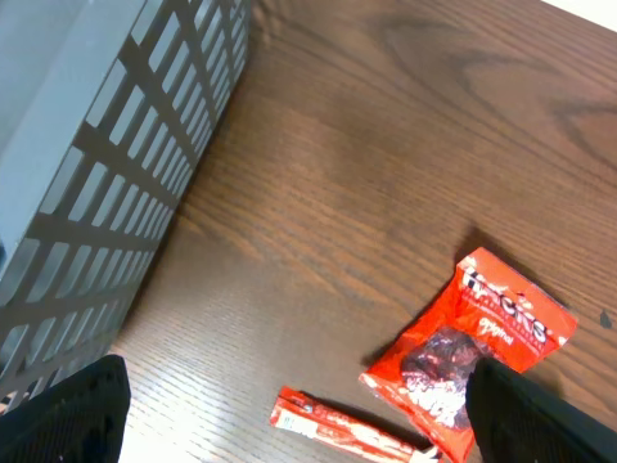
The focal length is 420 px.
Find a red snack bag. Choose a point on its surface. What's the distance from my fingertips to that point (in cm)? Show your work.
Where the fingertips would meet: pixel (290, 379), depth ≈ 9.5 cm
Red snack bag: pixel (492, 317), depth ≈ 34.8 cm
Forward = object depth - fingertip depth = 34.8 - 9.5 = 25.3 cm
Right of the fingertips ≈ 16.6 cm
Down from the fingertips ≈ 3.8 cm
Total distance = √(forward² + right² + down²) = √(25.3² + 16.6² + 3.8²) = 30.5 cm
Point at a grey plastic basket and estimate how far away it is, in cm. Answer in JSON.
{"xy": [62, 127], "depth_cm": 12.0}
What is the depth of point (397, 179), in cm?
39.2
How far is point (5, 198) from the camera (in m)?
0.118
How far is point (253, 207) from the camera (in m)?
0.386
